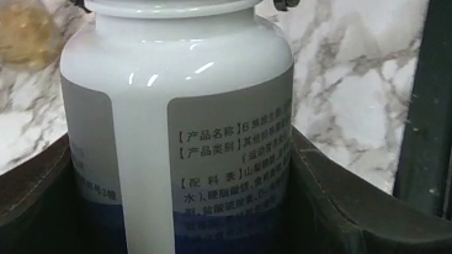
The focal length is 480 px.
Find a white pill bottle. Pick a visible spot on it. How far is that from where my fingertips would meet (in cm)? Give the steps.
Where the fingertips would meet: at (189, 133), depth: about 14.9 cm
White pill bottle: at (177, 78), depth: about 8.3 cm
Forward = object depth - fingertip depth = 8.3 - 14.9 = -6.6 cm
Right of the fingertips: about 0.1 cm
Down from the fingertips: about -1.8 cm
Distance = sqrt(forward^2 + right^2 + down^2) = sqrt((-6.6)^2 + 0.1^2 + (-1.8)^2) = 6.8 cm
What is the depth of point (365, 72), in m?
0.345
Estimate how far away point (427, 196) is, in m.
0.304
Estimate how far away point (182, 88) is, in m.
0.083
